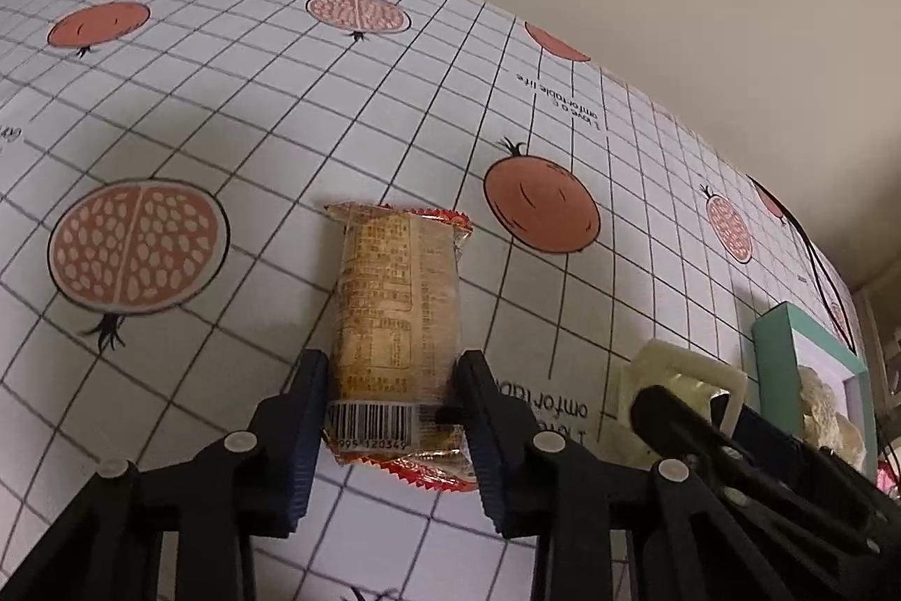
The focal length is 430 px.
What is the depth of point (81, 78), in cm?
17.0
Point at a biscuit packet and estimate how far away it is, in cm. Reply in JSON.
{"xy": [396, 341], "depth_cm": 11.5}
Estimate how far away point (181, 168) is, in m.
0.16
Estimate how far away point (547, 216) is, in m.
0.20
